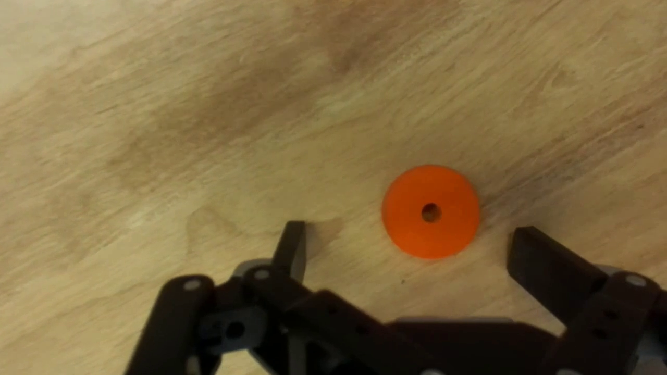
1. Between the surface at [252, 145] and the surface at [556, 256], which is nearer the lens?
The surface at [556, 256].
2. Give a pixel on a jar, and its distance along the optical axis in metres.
Not in frame.
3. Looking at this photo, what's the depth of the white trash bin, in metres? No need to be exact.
Not in view.
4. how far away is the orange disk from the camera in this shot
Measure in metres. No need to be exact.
Roughly 0.15 meters.
